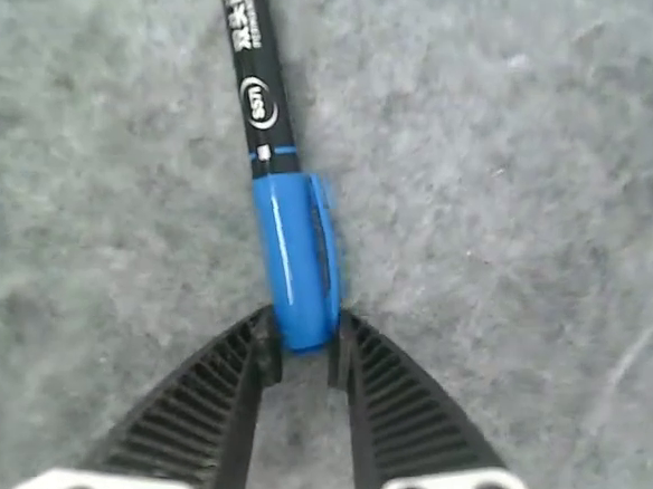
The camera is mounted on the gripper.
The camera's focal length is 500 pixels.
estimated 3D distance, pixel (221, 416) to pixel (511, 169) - 10.4 centimetres
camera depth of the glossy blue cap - 13.0 centimetres
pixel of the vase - No vase visible
